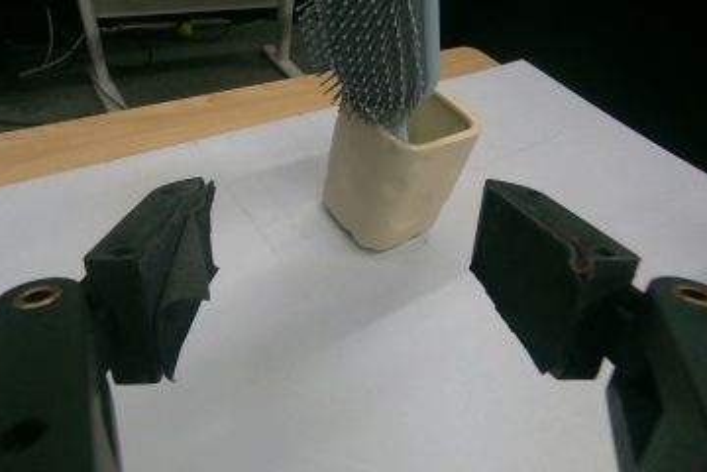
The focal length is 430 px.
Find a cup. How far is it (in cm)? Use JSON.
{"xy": [401, 176], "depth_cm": 27.8}
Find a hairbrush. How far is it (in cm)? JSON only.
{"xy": [376, 54], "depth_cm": 23.8}
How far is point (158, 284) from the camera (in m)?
0.08
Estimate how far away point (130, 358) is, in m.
0.08
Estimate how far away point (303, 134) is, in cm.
43.7
